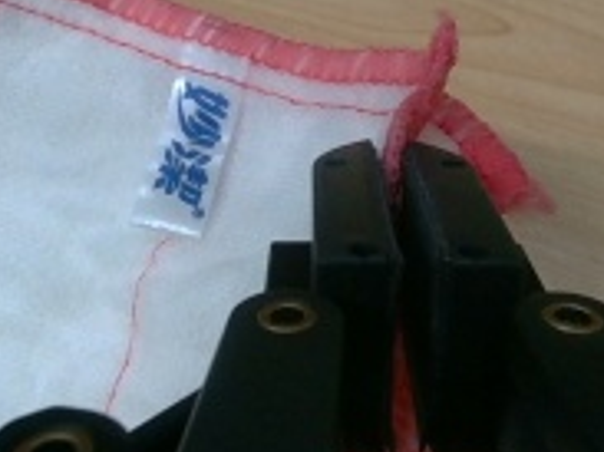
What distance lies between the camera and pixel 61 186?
114 millimetres

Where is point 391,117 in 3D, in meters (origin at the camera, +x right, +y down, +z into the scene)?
(0.013, -0.016, 0.106)

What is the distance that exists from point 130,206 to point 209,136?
0.64 inches

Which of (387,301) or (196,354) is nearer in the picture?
(387,301)

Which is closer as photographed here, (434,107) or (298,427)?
(298,427)

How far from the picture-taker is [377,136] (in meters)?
0.106

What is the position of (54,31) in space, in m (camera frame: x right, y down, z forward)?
(-0.041, -0.032, 0.117)

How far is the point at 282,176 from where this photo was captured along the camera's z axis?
0.106 m

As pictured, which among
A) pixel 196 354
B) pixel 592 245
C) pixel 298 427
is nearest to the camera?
pixel 298 427

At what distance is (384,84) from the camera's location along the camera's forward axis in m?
0.109

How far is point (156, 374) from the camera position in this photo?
10.5cm

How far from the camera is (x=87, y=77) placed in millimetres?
116

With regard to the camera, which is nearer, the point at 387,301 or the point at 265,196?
the point at 387,301

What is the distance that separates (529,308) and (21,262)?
79mm

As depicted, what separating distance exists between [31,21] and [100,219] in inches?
1.39

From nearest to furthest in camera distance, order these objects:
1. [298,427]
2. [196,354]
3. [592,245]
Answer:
1. [298,427]
2. [196,354]
3. [592,245]

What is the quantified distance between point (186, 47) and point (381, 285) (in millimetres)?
62

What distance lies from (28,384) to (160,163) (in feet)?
0.128

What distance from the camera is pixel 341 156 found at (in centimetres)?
9.8

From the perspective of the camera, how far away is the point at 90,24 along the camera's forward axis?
0.117 metres

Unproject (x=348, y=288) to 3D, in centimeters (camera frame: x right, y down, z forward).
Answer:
(0.5, 0.6, 7.5)

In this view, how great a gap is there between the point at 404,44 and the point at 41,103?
94 millimetres

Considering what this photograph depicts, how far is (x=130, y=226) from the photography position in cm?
11.1
